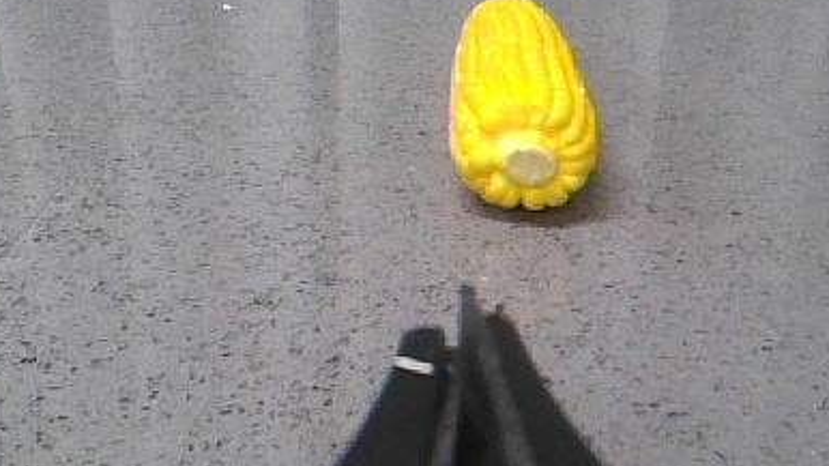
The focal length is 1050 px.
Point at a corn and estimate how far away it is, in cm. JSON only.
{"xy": [525, 123], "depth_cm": 34.6}
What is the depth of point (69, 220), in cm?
34.8
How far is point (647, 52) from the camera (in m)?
0.527
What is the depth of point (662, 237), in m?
0.352
